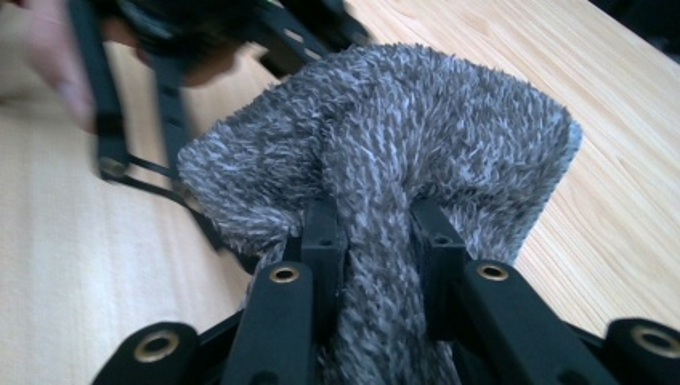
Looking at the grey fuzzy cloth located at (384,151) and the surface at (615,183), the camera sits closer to the grey fuzzy cloth located at (384,151).
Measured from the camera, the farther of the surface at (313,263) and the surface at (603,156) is the surface at (603,156).
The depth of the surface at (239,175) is 9 centimeters.
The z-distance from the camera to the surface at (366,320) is 7 centimeters.
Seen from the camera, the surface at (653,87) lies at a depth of 34 centimeters.
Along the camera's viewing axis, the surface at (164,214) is 21 centimeters out.
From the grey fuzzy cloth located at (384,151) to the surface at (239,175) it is 4 centimeters.
